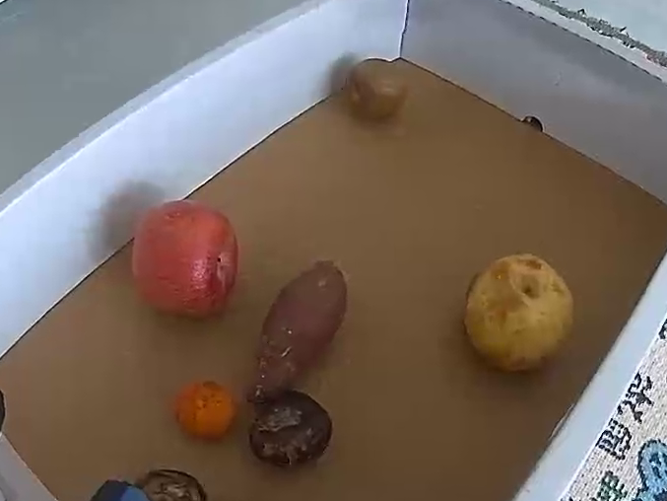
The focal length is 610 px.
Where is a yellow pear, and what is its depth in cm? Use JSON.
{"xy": [518, 311], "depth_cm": 32.2}
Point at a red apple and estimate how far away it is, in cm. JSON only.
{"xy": [183, 259], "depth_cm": 31.8}
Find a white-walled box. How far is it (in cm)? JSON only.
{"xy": [19, 245], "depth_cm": 29.5}
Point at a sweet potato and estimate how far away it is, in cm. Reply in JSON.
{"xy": [300, 328], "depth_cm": 32.5}
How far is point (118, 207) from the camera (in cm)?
35.5
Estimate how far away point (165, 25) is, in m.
1.504
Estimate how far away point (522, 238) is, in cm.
41.7
